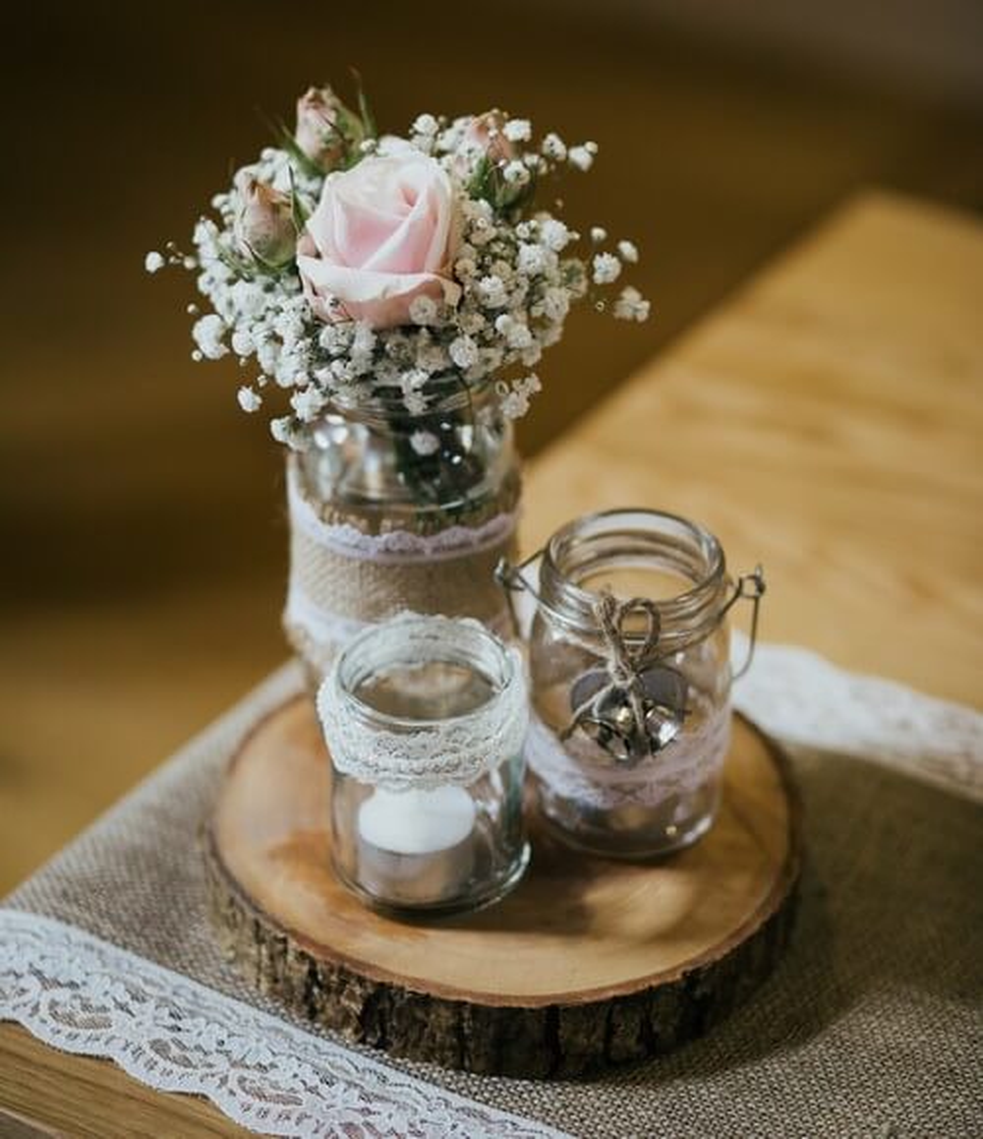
Estimate the distance from the camera to the flower arrangement.
=> 778 mm
real length of the wooden tree slice?
=> 190 mm
Find the true width of the flower arrangement.
=> 150 mm
